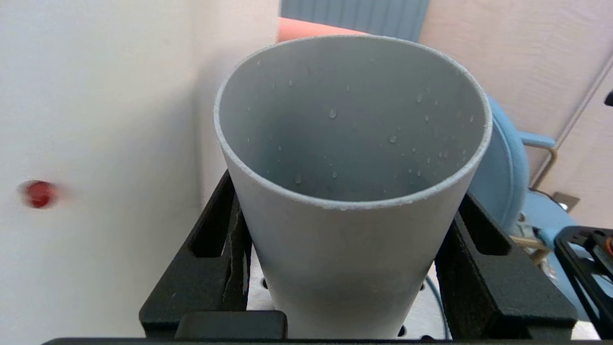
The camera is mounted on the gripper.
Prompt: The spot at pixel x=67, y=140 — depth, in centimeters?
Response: 8.9 cm.

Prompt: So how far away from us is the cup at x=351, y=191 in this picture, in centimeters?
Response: 15.1 cm.

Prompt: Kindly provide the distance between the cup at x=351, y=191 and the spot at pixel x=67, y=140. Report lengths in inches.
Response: 4.3 in.

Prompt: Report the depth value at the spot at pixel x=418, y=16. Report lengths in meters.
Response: 0.963 m.

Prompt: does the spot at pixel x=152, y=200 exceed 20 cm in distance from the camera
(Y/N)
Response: N.

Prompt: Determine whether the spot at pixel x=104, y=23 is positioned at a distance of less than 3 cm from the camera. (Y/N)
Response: N.

